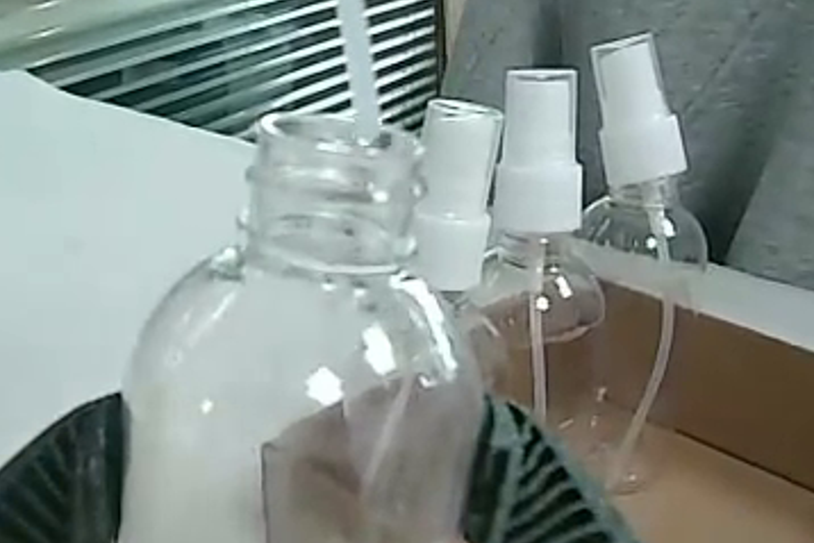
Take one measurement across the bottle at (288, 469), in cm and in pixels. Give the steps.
True size ≈ 4.1 cm
Endpoints: (129, 461), (467, 480)
Size in pixels = √((467 − 129)² + (480 − 461)²) = 339 px
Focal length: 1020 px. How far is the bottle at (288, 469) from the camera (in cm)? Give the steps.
Depth = focal length × true size / size in pixels = 1020 × 4.1 / 339 = 12.3 cm
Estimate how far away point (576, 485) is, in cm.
10.9
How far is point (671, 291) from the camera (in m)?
0.303
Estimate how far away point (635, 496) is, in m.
0.338
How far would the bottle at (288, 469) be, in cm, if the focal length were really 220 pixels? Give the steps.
Depth = focal length × true size / size in pixels = 220 × 4.1 / 339 = 2.7 cm
